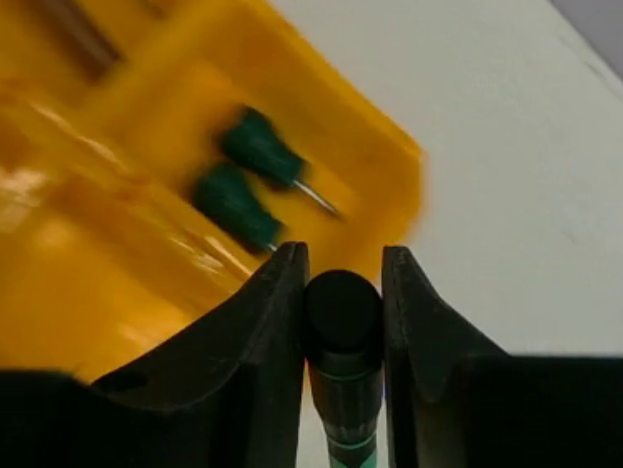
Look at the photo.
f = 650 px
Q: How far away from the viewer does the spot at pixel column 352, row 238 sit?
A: 15.8 inches.
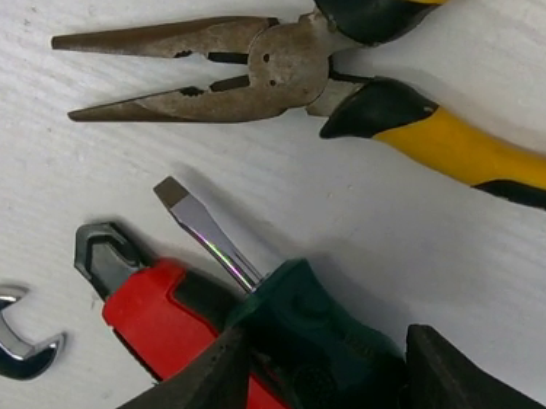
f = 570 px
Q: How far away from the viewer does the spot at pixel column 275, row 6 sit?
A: 5.5 inches.
